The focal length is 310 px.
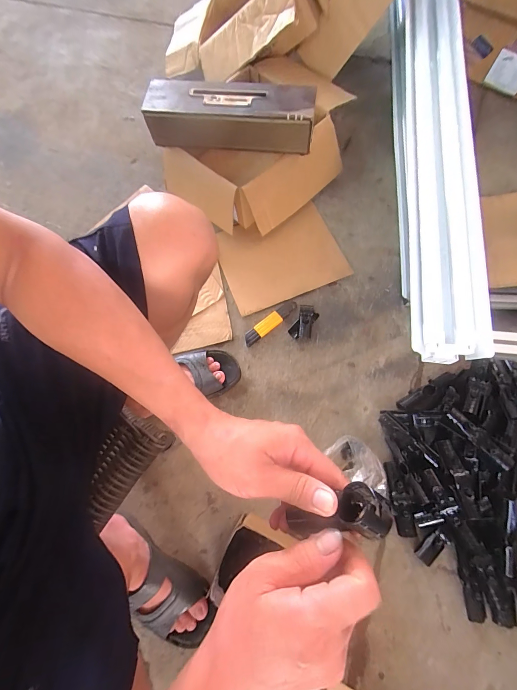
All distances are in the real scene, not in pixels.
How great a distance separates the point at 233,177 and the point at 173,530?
899 millimetres

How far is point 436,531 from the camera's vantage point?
0.569 metres

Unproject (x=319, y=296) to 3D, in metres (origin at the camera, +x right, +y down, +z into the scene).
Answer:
(0.150, -0.119, 0.749)

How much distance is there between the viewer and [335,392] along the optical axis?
680mm

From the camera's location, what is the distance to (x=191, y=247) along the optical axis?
0.335 meters

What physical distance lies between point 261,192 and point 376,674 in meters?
0.985

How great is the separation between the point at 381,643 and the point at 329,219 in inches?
36.20

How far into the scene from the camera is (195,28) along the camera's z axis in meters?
1.049

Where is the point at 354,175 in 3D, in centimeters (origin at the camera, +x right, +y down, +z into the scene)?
(27.6, -48.8, 88.1)

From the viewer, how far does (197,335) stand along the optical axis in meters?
0.742

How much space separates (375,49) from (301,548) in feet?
4.794

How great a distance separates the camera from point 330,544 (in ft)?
0.744

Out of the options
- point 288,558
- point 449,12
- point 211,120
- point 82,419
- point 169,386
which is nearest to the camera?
point 288,558

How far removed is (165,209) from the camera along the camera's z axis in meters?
0.335

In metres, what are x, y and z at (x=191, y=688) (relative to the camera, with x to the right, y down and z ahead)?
(-0.046, 0.234, 0.208)

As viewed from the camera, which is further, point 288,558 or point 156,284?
point 156,284

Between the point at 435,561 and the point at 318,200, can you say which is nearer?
the point at 435,561

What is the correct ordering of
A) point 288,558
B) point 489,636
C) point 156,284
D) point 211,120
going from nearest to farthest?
point 288,558
point 156,284
point 489,636
point 211,120

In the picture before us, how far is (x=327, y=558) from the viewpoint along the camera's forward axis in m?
0.223

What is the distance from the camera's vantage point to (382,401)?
672mm

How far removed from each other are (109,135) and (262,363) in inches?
37.69

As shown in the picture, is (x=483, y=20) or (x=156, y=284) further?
(x=483, y=20)

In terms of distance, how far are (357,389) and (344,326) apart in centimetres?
15.4
